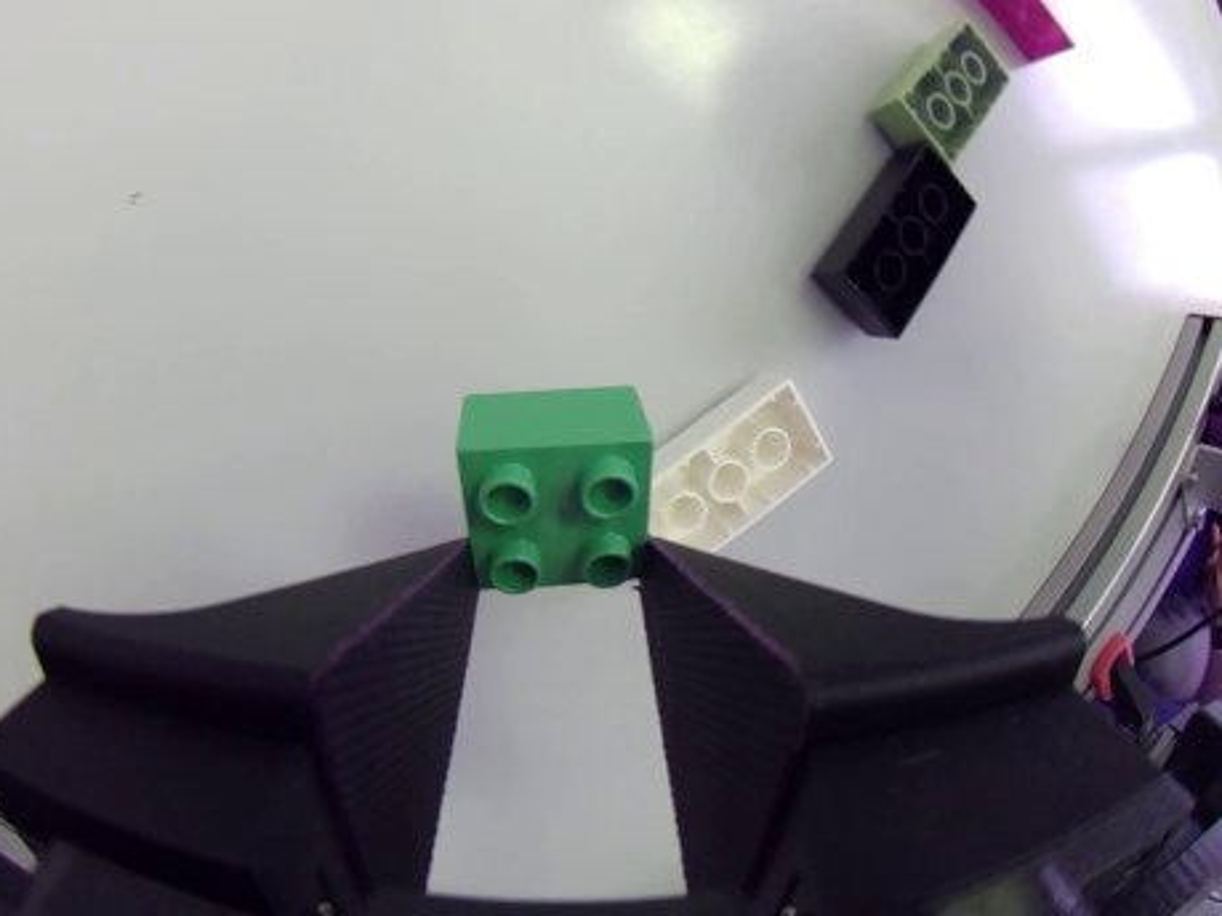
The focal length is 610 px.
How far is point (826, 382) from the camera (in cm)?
19.4
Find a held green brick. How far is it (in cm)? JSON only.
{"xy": [555, 477], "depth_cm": 10.1}
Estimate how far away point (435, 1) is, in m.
0.16
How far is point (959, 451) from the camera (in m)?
0.20
